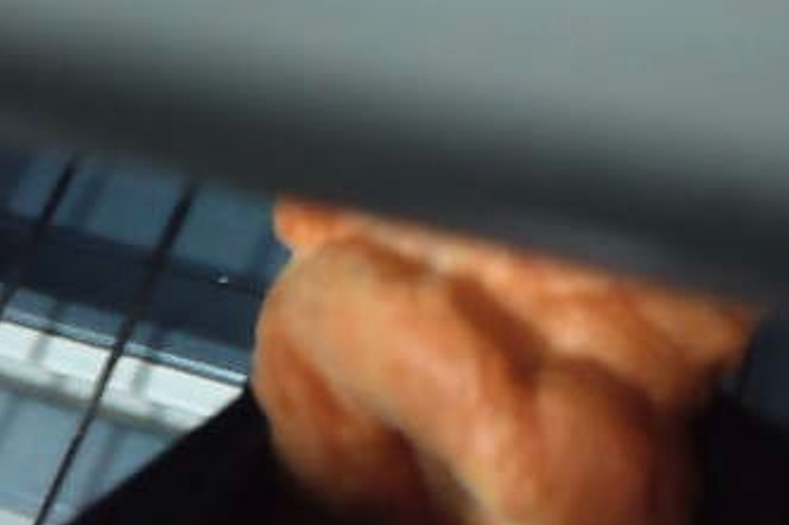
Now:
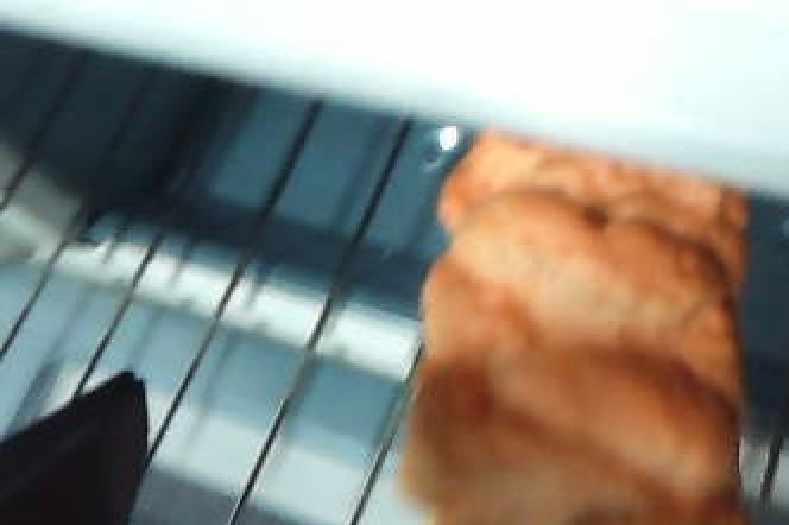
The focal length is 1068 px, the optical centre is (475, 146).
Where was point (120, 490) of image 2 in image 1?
on the gripper
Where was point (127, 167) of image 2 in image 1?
out of view
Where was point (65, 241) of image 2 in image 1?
out of view
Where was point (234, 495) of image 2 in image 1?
out of view
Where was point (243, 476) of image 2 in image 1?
out of view
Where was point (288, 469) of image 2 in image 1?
out of view
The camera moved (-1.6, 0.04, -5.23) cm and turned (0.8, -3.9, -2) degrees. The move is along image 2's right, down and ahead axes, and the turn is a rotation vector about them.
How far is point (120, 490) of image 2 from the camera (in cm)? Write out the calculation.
Same point in image 1: it moves with the camera, so can't triangulate
Depth ≈ 11.4 cm
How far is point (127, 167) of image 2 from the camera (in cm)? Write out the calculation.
Same point in image 1: out of view, so can't triangulate
Depth ≈ 29.6 cm
